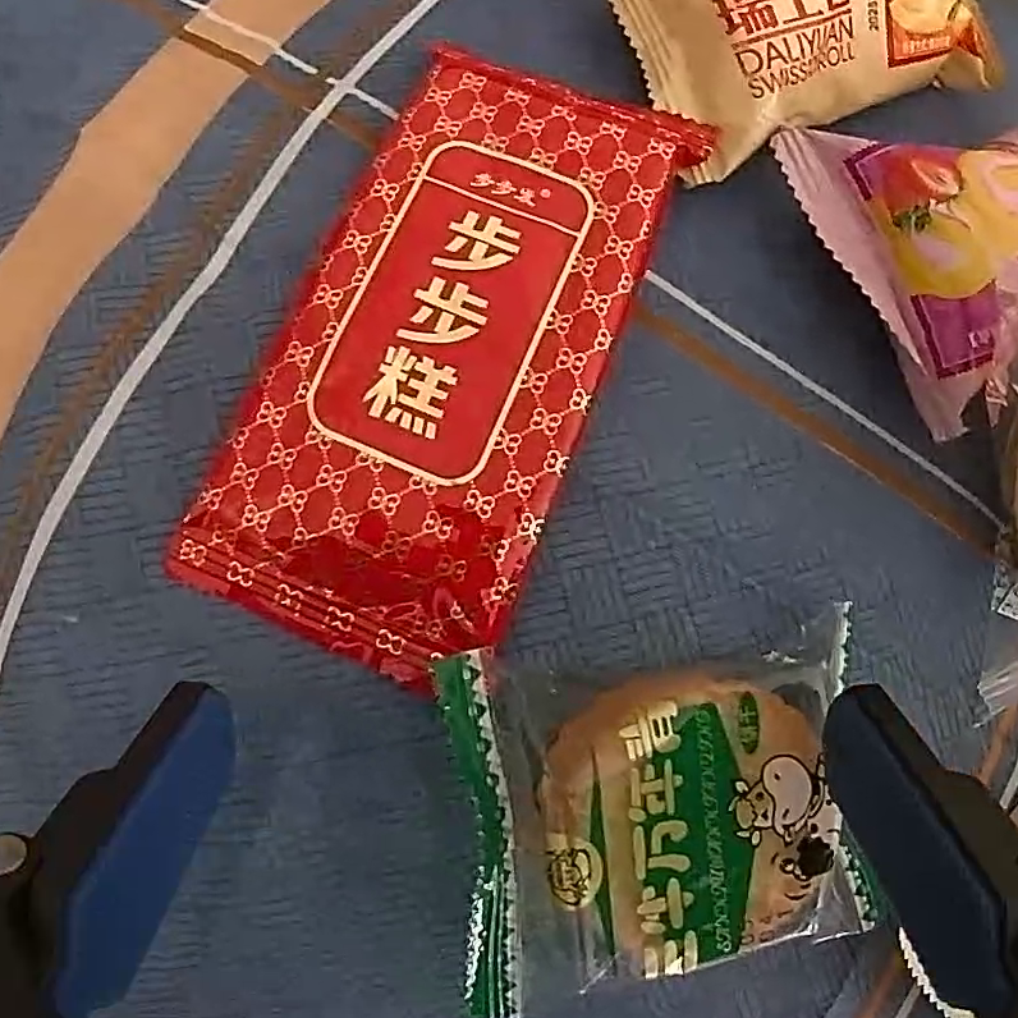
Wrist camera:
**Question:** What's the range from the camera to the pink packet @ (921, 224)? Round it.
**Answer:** Close to 13 cm.

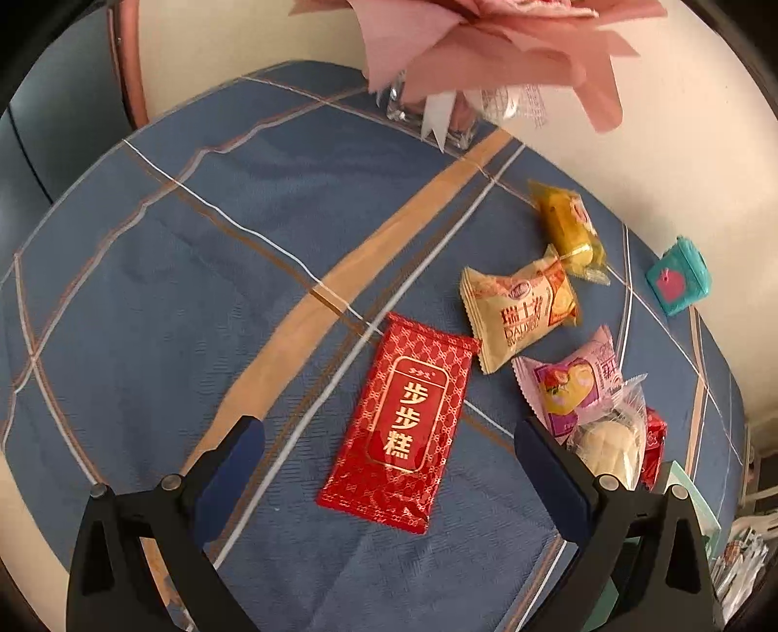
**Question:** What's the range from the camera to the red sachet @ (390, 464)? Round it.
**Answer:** Close to 14 cm.

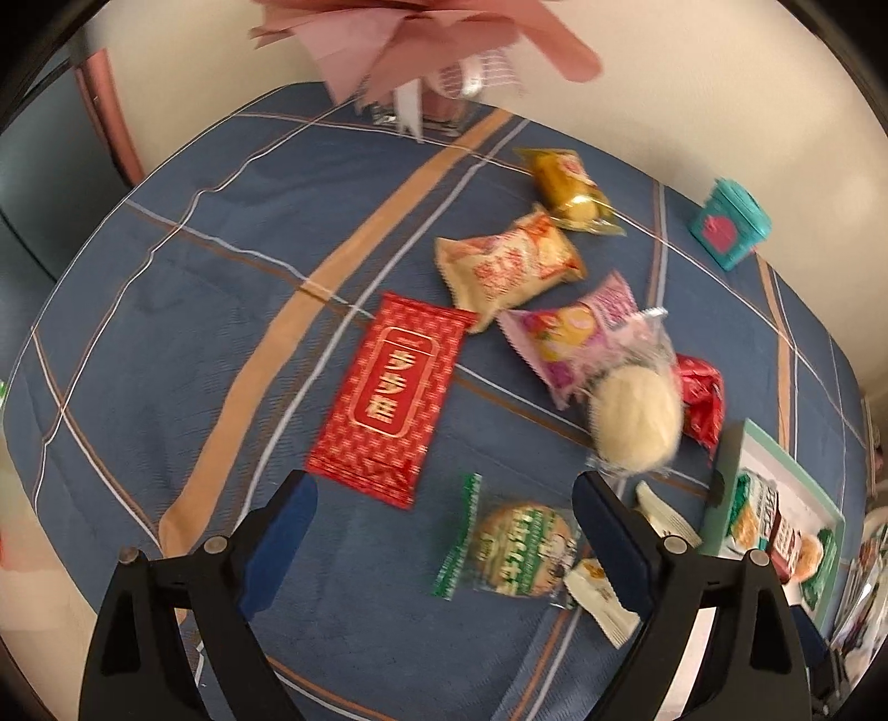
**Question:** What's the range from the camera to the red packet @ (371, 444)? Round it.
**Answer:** Close to 17 cm.

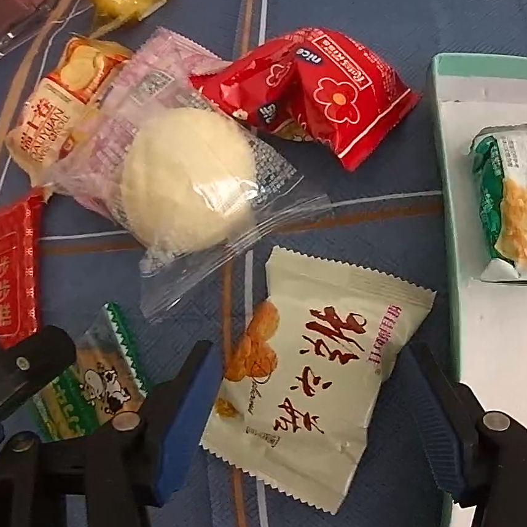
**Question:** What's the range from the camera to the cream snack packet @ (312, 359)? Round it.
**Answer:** Close to 12 cm.

